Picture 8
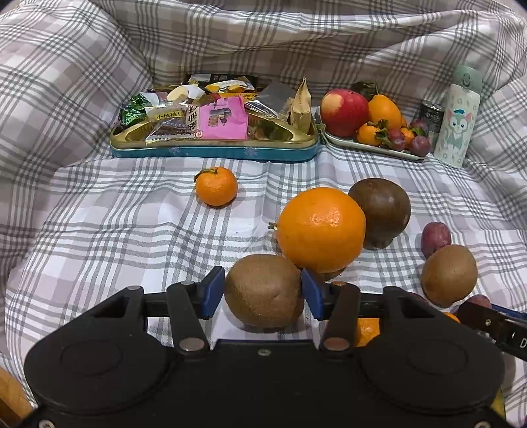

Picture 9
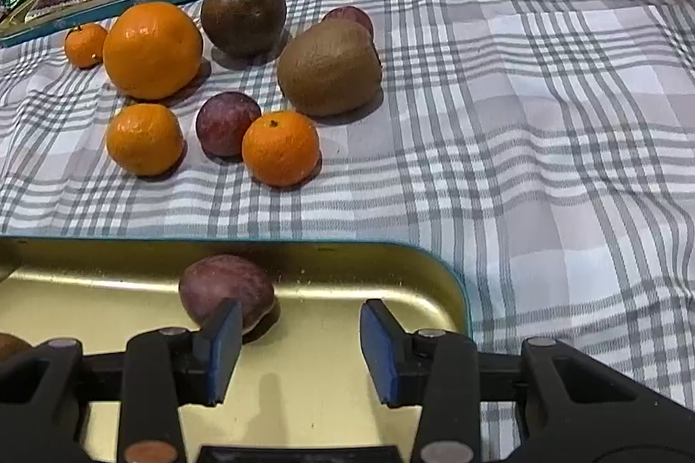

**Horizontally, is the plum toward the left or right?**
left

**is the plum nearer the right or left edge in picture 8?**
right

